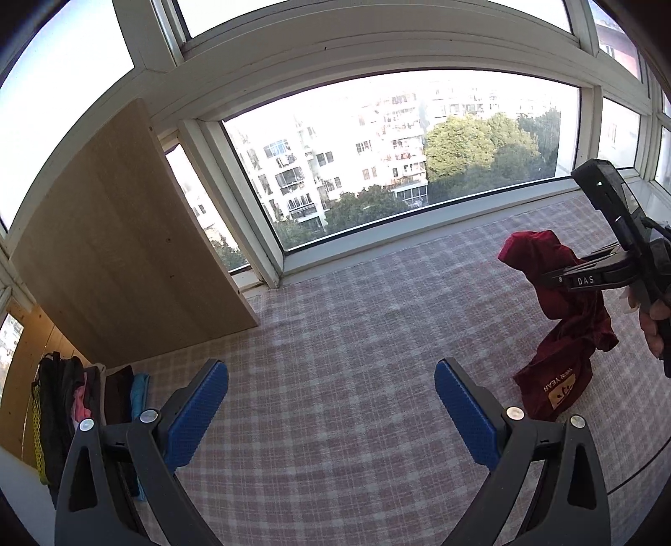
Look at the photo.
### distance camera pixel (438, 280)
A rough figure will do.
0.39 m

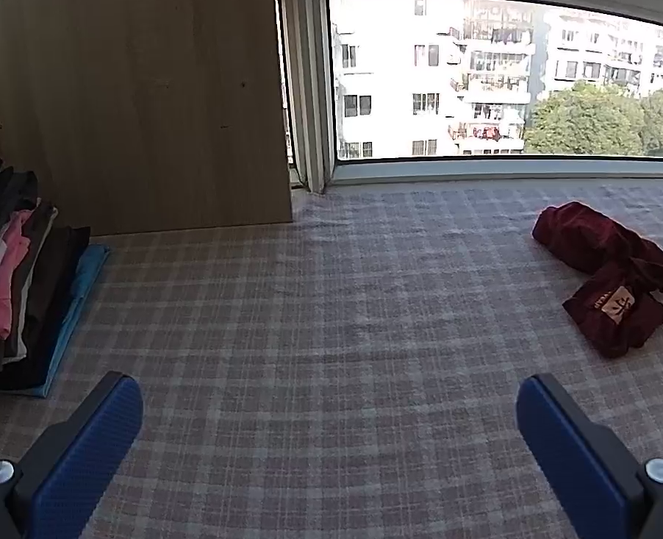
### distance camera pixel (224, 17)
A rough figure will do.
0.50 m

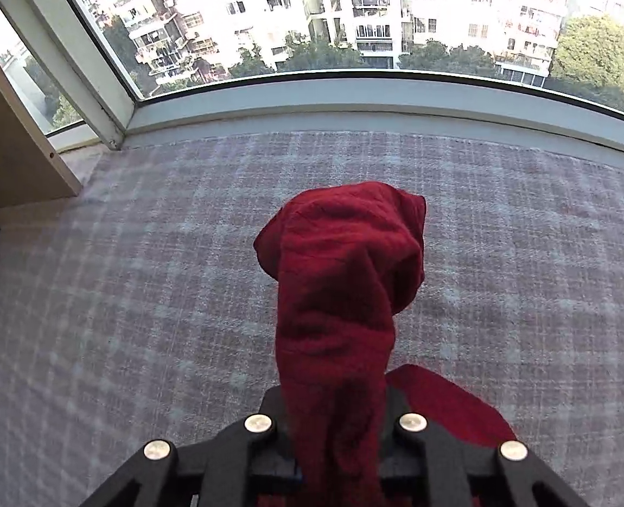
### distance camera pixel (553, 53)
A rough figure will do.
0.22 m

